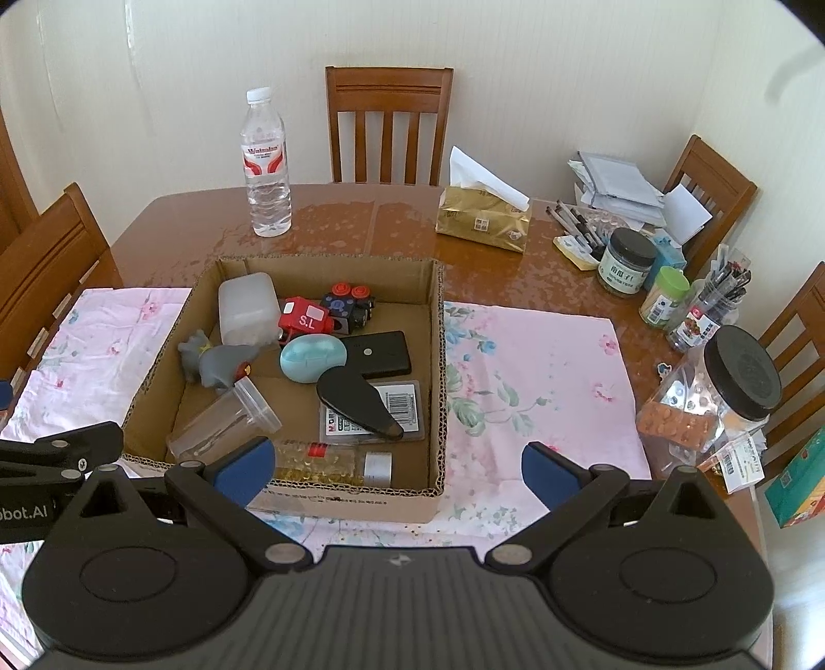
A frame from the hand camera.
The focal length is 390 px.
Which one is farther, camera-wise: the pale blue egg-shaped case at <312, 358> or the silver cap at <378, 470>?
In terms of distance to the camera, between the pale blue egg-shaped case at <312, 358> and the silver cap at <378, 470> the larger belongs to the pale blue egg-shaped case.
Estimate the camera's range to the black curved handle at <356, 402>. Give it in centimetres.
In camera coordinates, the black curved handle at <356, 402> has a depth of 31.2 cm.
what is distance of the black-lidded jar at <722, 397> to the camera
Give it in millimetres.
Relative to the camera, the black-lidded jar at <722, 397> sits at a depth of 225 mm.
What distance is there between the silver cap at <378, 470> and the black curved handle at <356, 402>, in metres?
The straight-line distance between the silver cap at <378, 470> and the black curved handle at <356, 402> is 0.069 m.
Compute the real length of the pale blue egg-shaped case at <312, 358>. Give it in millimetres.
The span of the pale blue egg-shaped case at <312, 358> along its longest direction is 58 mm.
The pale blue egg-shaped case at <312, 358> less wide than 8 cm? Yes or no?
yes
